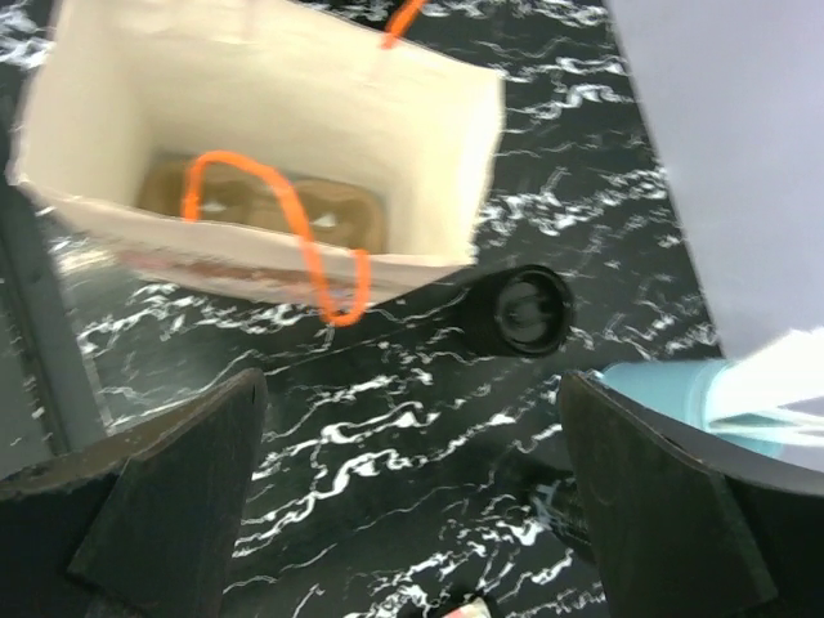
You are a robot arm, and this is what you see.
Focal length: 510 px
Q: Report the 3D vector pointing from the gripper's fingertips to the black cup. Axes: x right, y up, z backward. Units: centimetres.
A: (10.0, 2.4, -34.6)
